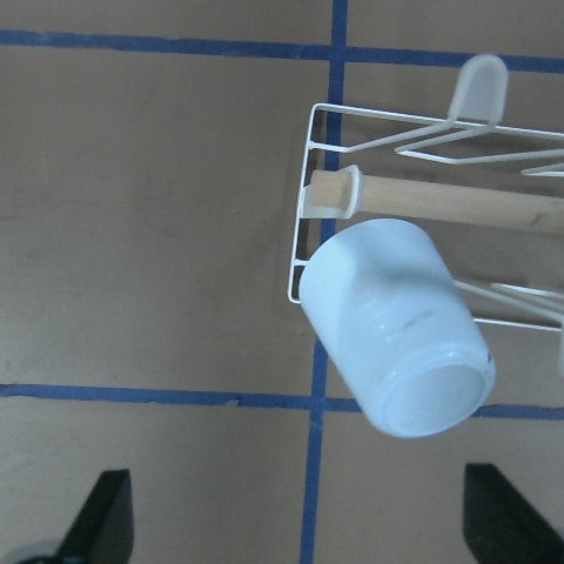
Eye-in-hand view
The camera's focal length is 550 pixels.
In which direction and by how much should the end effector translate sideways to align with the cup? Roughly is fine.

right: 0.04 m

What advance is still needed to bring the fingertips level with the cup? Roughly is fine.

~0.08 m

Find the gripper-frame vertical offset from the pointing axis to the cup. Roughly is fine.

up: 0.04 m

